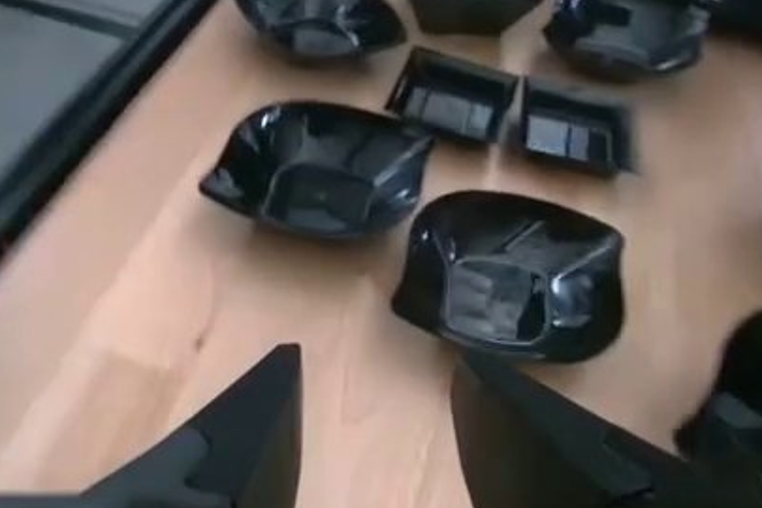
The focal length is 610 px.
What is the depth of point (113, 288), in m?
0.263
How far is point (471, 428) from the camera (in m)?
0.096
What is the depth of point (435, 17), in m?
0.399
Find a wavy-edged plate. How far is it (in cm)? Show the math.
Location: (508, 271)
Edges: (409, 246), (621, 306)
Size in pixels = √((621 - 409)² + (306 - 246)²) = 220 px
Real size ≈ 9.0 cm
Distance = focal length · real size / size in pixels = 610 · 9.0 / 220 = 25.0 cm
